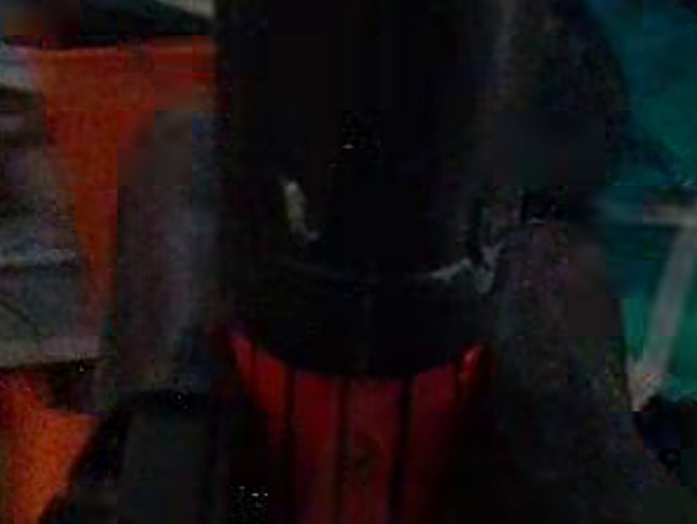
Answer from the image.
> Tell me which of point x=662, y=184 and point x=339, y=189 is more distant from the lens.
Point x=662, y=184
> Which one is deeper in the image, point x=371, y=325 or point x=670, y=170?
Point x=670, y=170
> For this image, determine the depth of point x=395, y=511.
7.9 cm
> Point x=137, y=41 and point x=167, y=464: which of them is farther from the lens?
Point x=137, y=41
